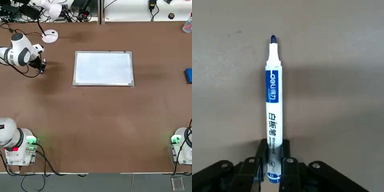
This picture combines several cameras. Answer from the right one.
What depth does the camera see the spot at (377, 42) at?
It's about 5.8 inches away.

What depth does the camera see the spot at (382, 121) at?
It's about 6.2 inches away.

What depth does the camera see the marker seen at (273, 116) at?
It's about 5.3 inches away.

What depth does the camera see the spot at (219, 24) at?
It's about 5.4 inches away.

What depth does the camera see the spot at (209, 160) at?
It's about 6.0 inches away.

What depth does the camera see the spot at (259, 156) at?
It's about 4.6 inches away.

